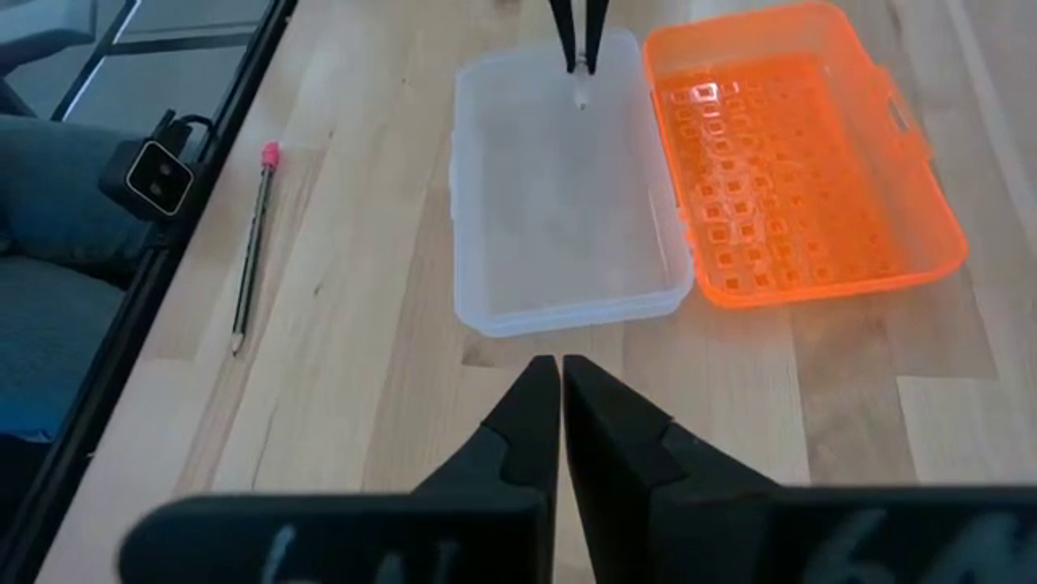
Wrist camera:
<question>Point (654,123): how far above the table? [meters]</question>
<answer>0.019</answer>
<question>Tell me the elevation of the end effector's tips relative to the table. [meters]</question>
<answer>0.189</answer>
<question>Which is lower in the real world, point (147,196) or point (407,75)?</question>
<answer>point (407,75)</answer>
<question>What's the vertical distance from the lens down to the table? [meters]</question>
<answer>0.295</answer>
